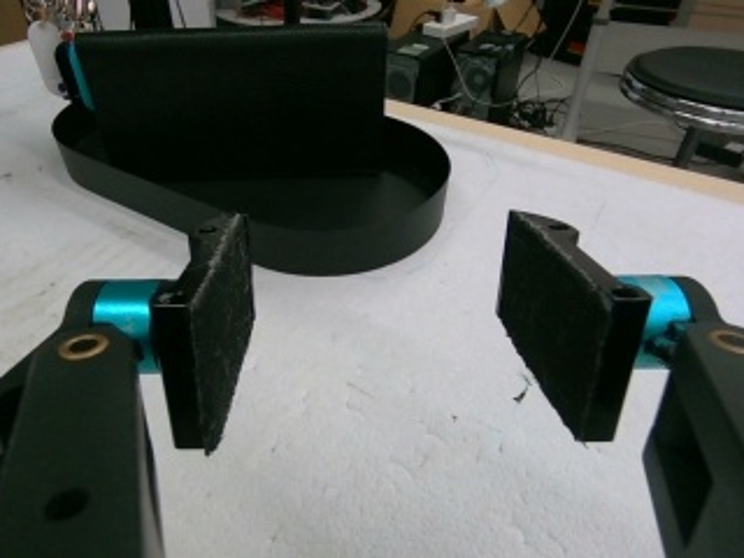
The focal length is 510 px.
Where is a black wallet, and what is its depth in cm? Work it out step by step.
Location: (226, 101)
Endpoints: (88, 108), (381, 98)
Apparent span = sqrt((381 - 88)^2 + (108 - 98)^2) = 293 px
Actual span: about 18.7 cm
Depth = focal length * actual span / apparent span = 510 * 18.7 / 293 = 32.5 cm
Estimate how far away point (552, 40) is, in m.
2.426
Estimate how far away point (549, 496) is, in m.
0.179
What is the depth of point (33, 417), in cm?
6.0
